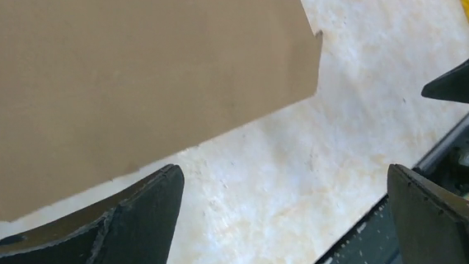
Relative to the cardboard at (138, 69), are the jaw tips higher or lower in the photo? lower
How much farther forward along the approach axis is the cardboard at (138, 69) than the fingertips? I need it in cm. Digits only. 10
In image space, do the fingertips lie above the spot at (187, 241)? yes
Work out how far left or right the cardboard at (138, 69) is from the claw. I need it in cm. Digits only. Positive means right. -10
